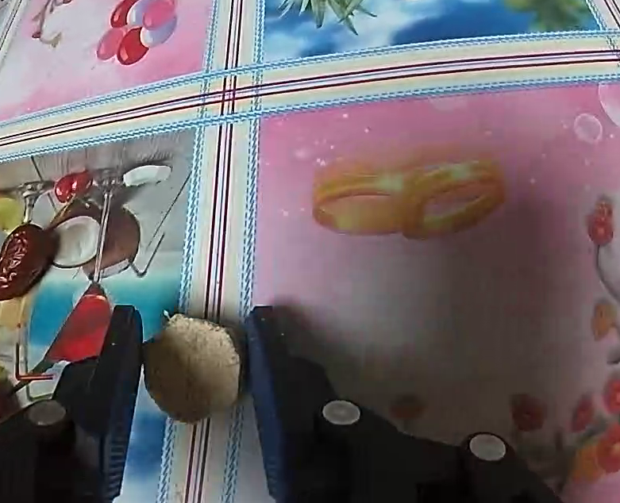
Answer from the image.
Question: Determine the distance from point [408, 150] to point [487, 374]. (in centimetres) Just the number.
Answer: 7

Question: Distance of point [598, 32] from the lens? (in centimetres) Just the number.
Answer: 14

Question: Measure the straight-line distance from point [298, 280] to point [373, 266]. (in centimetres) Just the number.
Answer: 2

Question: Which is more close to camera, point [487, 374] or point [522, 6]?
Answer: point [487, 374]

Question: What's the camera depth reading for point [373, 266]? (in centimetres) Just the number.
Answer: 13

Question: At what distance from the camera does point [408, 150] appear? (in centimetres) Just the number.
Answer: 14

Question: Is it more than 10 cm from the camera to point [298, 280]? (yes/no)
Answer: yes

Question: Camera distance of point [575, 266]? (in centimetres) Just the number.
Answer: 12

